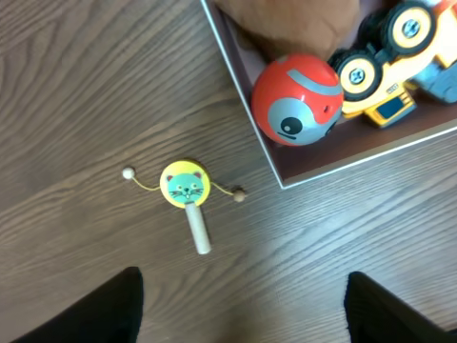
How far ahead, along the approach direction, is the brown plush at x=289, y=27 from the gripper fingers? I need it in centimeters. Leave out the unit. Answer: 13.7
How far ahead, along the approach direction, is the cat rattle at x=186, y=182 from the gripper fingers? I need it in centimeters. Leave out the unit. Answer: 19.8
What up/down adjustment of the end effector, in its own frame, centers it on the brown plush at x=289, y=27? I need it in centimeters. Answer: up 6.9
For alignment with the cat rattle at x=186, y=182, is a rightward move of the end effector required? (Y/N) Answer: N
Quick one: lateral offset from the jaws to the brown plush at x=289, y=27? I need it in centimeters. Answer: right 2.7
